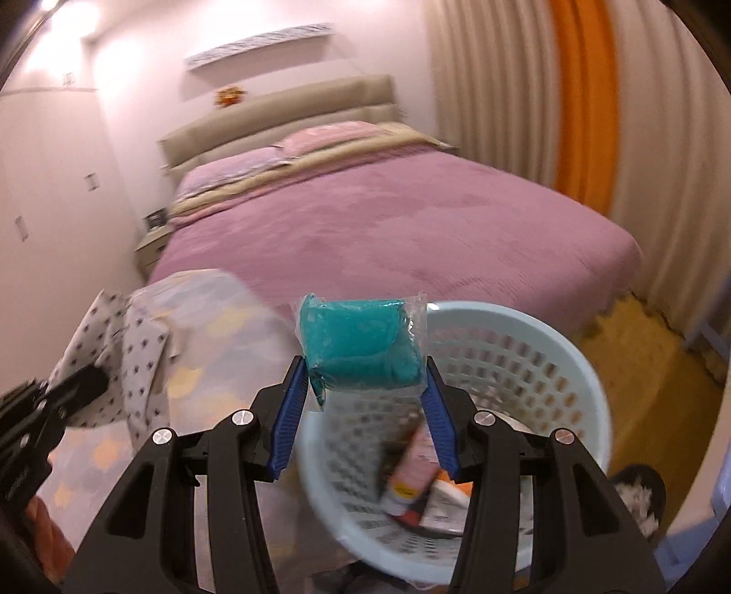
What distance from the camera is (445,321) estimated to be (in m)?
0.297

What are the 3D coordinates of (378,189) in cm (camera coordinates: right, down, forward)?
(5.8, -45.3, 112.7)

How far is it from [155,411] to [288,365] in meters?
0.168

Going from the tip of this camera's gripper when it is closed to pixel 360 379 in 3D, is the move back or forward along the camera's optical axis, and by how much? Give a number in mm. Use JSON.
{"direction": "back", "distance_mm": 28}

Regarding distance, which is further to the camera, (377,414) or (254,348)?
(377,414)

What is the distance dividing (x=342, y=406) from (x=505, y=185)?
1.137 meters

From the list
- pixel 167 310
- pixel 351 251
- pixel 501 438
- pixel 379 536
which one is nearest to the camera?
pixel 501 438

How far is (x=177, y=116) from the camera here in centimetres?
149.6

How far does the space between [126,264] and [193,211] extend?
34.54 inches

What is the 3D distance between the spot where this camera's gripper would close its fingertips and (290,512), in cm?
13.9

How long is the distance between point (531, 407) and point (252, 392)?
1.020ft

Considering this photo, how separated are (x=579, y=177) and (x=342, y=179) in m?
1.349

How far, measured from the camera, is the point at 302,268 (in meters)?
0.732

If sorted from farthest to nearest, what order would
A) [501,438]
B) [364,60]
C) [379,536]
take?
[364,60] > [379,536] > [501,438]

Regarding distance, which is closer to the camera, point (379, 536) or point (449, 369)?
point (379, 536)

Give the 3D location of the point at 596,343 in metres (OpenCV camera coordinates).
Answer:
(1.009, 0.199, 0.907)

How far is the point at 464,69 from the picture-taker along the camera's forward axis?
1.513 m

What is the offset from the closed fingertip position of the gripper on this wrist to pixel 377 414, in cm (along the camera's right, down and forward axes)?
(1.4, 10.3, 18.8)

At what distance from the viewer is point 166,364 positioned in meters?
0.273

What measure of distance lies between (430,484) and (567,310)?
0.559 m

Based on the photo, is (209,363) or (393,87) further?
(393,87)

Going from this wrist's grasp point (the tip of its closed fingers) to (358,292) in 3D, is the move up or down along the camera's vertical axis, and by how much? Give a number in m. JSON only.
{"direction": "up", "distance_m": 0.048}

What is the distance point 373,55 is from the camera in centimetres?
173.5

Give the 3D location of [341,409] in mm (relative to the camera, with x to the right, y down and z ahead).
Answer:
(-21, 104, 246)

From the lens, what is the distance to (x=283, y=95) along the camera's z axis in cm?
162.6

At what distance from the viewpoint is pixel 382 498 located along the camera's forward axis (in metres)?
0.293

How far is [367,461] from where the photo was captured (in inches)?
11.46
